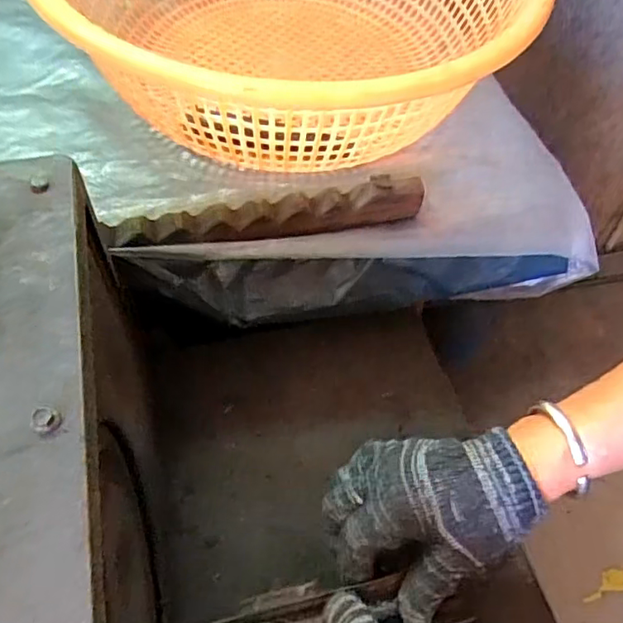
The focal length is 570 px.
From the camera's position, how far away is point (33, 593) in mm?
194

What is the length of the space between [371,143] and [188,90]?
142 mm

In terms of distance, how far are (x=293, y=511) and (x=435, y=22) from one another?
1.602 ft

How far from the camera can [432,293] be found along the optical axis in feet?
1.590

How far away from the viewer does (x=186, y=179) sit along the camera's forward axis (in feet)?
1.559

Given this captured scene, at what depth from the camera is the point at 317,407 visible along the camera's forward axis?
0.500 m

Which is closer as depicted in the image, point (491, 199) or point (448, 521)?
point (448, 521)

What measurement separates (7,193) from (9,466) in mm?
159

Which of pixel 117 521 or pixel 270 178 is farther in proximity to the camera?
pixel 270 178

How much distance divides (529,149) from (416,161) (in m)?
0.114

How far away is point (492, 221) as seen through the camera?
0.469 metres

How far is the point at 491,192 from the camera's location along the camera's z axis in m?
0.493

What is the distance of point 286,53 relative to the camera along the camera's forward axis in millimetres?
569

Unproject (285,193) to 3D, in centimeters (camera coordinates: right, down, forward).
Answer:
(-2.2, -9.4, 46.1)

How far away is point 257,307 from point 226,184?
10.5 cm

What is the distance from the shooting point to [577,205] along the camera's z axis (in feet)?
1.596

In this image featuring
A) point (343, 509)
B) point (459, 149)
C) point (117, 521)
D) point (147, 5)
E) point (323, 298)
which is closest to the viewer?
point (117, 521)

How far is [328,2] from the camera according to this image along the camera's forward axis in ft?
2.049

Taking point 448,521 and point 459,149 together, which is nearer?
point 448,521

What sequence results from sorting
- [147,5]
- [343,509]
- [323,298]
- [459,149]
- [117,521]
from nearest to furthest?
[117,521], [343,509], [323,298], [459,149], [147,5]

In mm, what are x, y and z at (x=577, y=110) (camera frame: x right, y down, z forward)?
(540, -405, 1174)

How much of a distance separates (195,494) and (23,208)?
24.1 centimetres

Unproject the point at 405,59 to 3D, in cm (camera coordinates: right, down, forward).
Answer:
(9.5, -25.4, 58.6)
